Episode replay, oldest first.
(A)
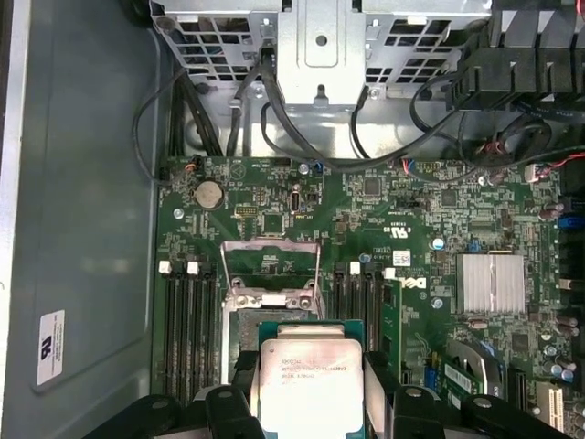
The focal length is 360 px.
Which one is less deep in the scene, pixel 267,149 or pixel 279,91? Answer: Pixel 279,91
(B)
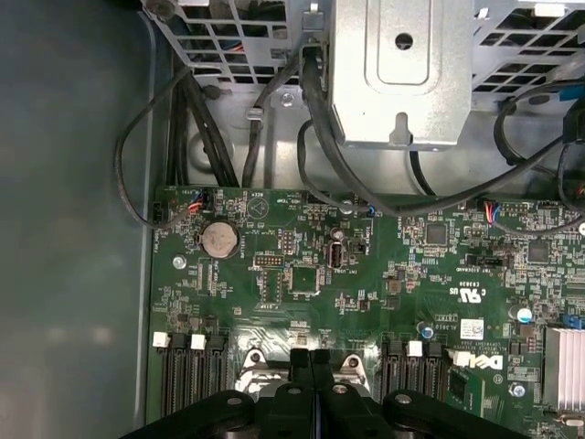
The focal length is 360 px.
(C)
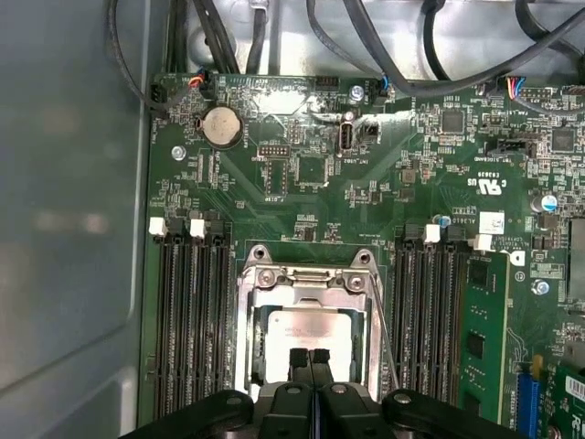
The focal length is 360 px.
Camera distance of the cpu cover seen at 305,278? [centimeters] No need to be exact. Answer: 19 cm
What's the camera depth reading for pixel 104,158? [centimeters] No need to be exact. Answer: 16 cm
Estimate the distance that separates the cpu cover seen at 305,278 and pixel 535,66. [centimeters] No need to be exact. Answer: 17 cm
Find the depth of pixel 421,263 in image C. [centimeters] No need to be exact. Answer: 19 cm
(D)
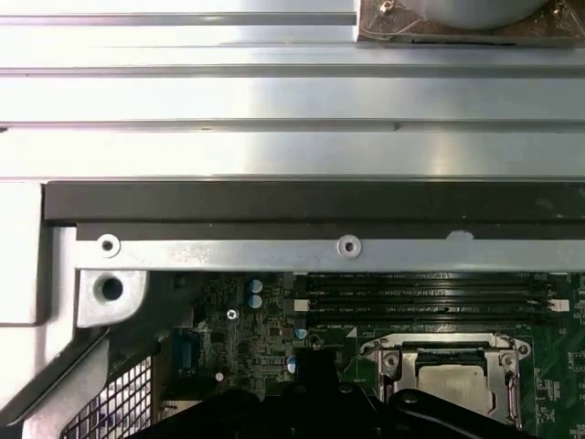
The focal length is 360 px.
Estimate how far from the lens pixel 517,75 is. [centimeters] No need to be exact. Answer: 26 cm
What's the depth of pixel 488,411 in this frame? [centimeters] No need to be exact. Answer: 21 cm
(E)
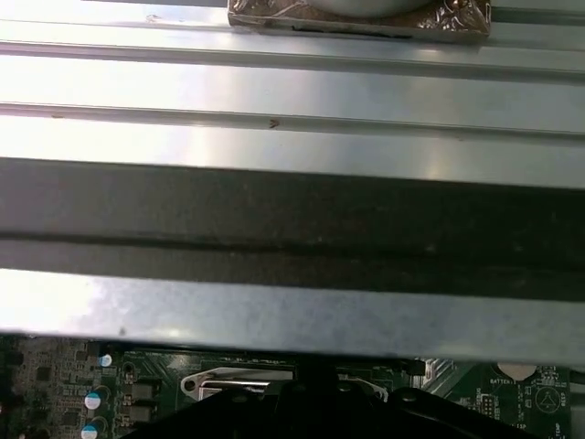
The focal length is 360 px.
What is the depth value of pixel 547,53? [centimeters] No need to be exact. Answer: 22 cm
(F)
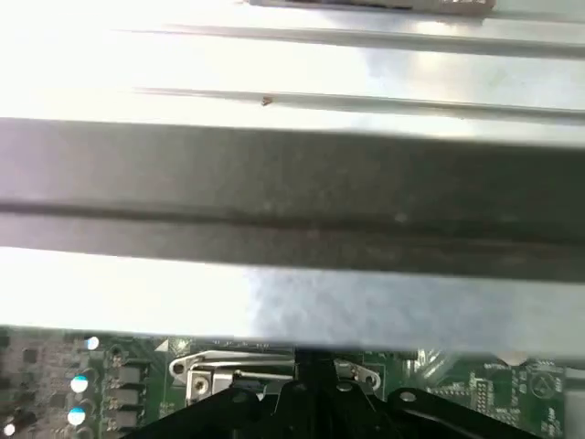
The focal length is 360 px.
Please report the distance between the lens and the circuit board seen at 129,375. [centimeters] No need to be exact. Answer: 17 cm
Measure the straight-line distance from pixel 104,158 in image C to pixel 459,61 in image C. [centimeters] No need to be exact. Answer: 19 cm
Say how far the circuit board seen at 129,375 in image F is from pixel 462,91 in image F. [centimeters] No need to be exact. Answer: 24 cm
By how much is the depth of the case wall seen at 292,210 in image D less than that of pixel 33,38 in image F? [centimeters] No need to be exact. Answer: 14 cm
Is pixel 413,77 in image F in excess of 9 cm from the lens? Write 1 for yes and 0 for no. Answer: 1
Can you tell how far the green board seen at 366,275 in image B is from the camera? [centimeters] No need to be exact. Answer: 21 cm
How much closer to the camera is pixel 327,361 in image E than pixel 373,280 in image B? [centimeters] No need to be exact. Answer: 6 cm
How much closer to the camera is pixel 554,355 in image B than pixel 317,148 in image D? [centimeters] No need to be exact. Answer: 6 cm
